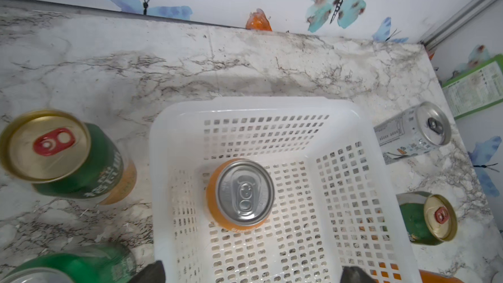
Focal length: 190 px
**If the arm adds an item to the right end of the row formed by the dark green can at [429, 217] and the orange can at [240, 187], which one does it go next to, the orange can at [240, 187] or the dark green can at [429, 217]? Answer in JSON.**
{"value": "the dark green can"}

**Would a coin placed midway between the orange can at [240, 187] and the dark green can at [429, 217] be on the right of the dark green can at [429, 217] in the photo? Answer in JSON.**
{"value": "no"}

